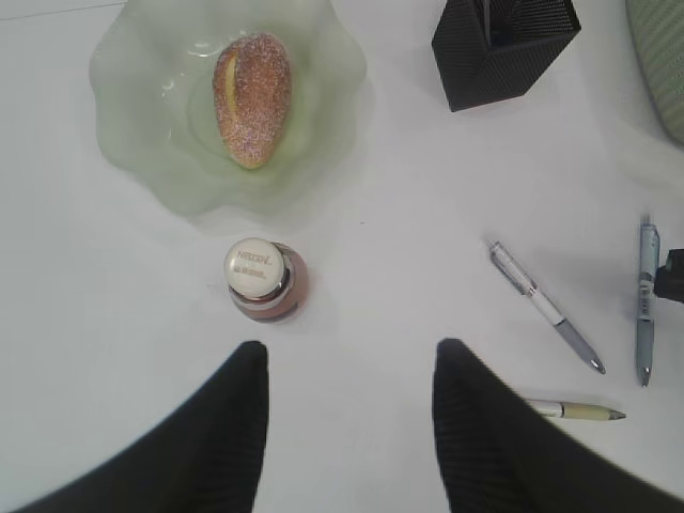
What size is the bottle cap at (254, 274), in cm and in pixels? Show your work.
True span ≈ 3.3 cm
Opposite edges: (254, 238), (254, 298)
Apparent span = 298 - 238 = 60 px
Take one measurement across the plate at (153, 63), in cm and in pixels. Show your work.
True span ≈ 20.0 cm
Opposite edges: (96, 107), (348, 107)
Apparent span = 348 - 96 = 252 px
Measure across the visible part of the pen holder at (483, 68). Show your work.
True span ≈ 12.7 cm
Opposite edges: (436, 59), (579, 25)
Apparent span = √((579 - 436)² + (59 - 25)²) = 147 px
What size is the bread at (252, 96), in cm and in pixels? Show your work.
True span ≈ 10.8 cm
Opposite edges: (252, 34), (252, 168)
Apparent span = 168 - 34 = 134 px
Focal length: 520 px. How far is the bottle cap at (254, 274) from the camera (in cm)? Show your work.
Distance from the camera = focal length · true span / apparent span = 520 · 3.3 / 60 = 28.6 cm
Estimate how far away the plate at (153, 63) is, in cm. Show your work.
Distance from the camera = focal length · true span / apparent span = 520 · 20.0 / 252 = 41.3 cm
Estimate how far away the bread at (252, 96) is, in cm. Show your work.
Distance from the camera = focal length · true span / apparent span = 520 · 10.8 / 134 = 41.9 cm
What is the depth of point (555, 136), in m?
0.485
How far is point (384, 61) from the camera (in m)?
0.492
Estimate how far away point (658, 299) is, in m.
0.461
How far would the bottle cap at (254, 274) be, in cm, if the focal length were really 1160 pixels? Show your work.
Distance from the camera = focal length · true span / apparent span = 1160 · 3.3 / 60 = 63.8 cm
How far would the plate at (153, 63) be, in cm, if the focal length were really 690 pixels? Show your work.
Distance from the camera = focal length · true span / apparent span = 690 · 20.0 / 252 = 54.8 cm
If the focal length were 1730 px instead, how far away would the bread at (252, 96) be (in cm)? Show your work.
Distance from the camera = focal length · true span / apparent span = 1730 · 10.8 / 134 = 139.4 cm
